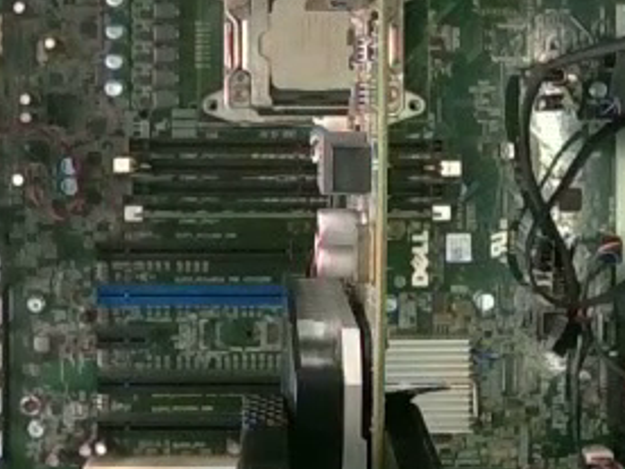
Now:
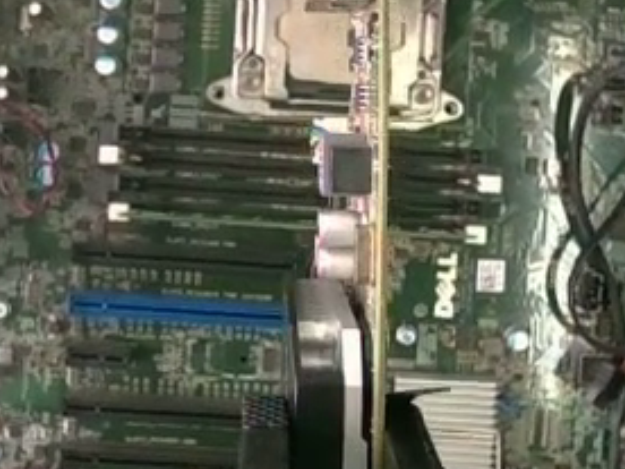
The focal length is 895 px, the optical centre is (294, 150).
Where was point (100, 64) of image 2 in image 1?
[109, 87]
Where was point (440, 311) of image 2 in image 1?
[417, 281]
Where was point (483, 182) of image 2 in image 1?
[445, 167]
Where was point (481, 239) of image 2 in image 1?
[446, 216]
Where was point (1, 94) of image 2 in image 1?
[25, 118]
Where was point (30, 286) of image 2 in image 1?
[61, 283]
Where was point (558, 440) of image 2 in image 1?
[526, 386]
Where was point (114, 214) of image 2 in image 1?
[130, 215]
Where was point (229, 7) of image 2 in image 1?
[217, 30]
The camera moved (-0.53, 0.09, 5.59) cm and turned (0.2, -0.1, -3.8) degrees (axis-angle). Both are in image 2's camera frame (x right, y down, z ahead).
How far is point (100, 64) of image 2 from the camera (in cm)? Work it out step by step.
In image 1: (109, 87)
Lens distortion: small
With the camera's turn undone = (109, 87) rotated by (-0.2, 0.1, 3.8) degrees = (115, 78)
Disparity in x = 115 - 100 = 15 px
Pixels from centre = 115 - 294 = -179 px
Depth = (focal length · move right - pixels from centre · move ahead) / disparity = (895 · (-0.53) - (-179) · 5.59) / 15 = (-474.35 - (-1000.61)) / 15 = 526.26 / 15 = 35.1 cm
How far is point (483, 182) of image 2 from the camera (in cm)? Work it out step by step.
In image 1: (445, 167)
Lens distortion: small
With the camera's turn undone = (445, 167) rotated by (-0.2, 0.1, 3.8) degrees = (445, 180)
Disparity in x = 445 - 483 = -38 px
Pixels from centre = 445 - 294 = 151 px
Depth = (focal length · move right - pixels from centre · move ahead) / disparity = (895 · (-0.53) - 151 · 5.59) / (-38) = (-474.35 - 844.09) / (-38) = -1318.44 / (-38) = 34.7 cm
